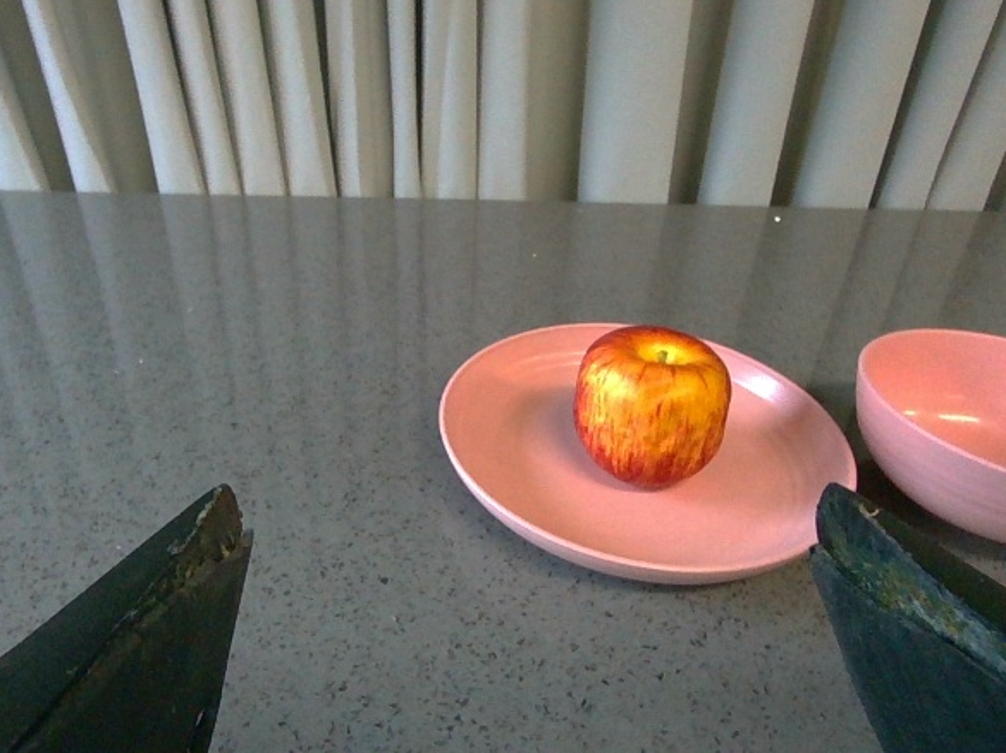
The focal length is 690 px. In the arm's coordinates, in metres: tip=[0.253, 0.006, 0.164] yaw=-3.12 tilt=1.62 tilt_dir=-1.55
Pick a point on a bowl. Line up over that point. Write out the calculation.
Bowl: pixel (931, 384)
Spot straight below the gripper: below the picture
Offset right in the picture ≈ 0.250 m
Offset up in the picture ≈ 0.232 m
Picture right, in the arm's axes = (cos(yaw), sin(yaw)) = (cos(-3.12), sin(-3.12)) = (-1.000, -0.022)
Picture up, in the arm's axes = (-sin(yaw), cos(yaw)) = (0.022, -1.000)
Move = offset right × picture right + offset up × picture up = 0.250 × (-1.000, -0.022) + 0.232 × (0.022, -1.000) = (-0.245, -0.238) m
Goal = tip + move = (0.253, 0.006) + (-0.245, -0.238) = (0.008, -0.232) m
Distance to move = √((-0.245)² + (-0.238)²) = 0.342 m
Lined up already (within 0.02 m)? 0.342 ≥ 0.02, so no
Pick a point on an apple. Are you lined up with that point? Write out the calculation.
Apple: pixel (652, 392)
Spot straight below the gripper: below the picture
Offset right in the picture ≈ 0.079 m
Offset up in the picture ≈ 0.168 m
Picture right, in the arm's axes = (cos(yaw), sin(yaw)) = (cos(-3.12), sin(-3.12)) = (-1.000, -0.022)
Picture up, in the arm's axes = (-sin(yaw), cos(yaw)) = (0.022, -1.000)
Move = offset right × picture right + offset up × picture up = 0.079 × (-1.000, -0.022) + 0.168 × (0.022, -1.000) = (-0.075, -0.170) m
Goal = tip + move = (0.253, 0.006) + (-0.075, -0.170) = (0.178, -0.164) m
Distance to move = √((-0.075)² + (-0.170)²) = 0.186 m
Lined up (within 0.02 m)? 0.186 ≥ 0.02, so no
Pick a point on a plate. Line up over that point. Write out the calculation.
Plate: pixel (740, 520)
Spot straight below the gripper: below the picture
Offset right in the picture ≈ 0.124 m
Offset up in the picture ≈ 0.155 m
Picture right, in the arm's axes = (cos(yaw), sin(yaw)) = (cos(-3.12), sin(-3.12)) = (-1.000, -0.022)
Picture up, in the arm's axes = (-sin(yaw), cos(yaw)) = (0.022, -1.000)
Move = offset right × picture right + offset up × picture up = 0.124 × (-1.000, -0.022) + 0.155 × (0.022, -1.000) = (-0.121, -0.158) m
Goal = tip + move = (0.253, 0.006) + (-0.121, -0.158) = (0.132, -0.152) m
Distance to move = √((-0.121)² + (-0.158)²) = 0.199 m
Lined up already (within 0.02 m)? 0.199 ≥ 0.02, so no
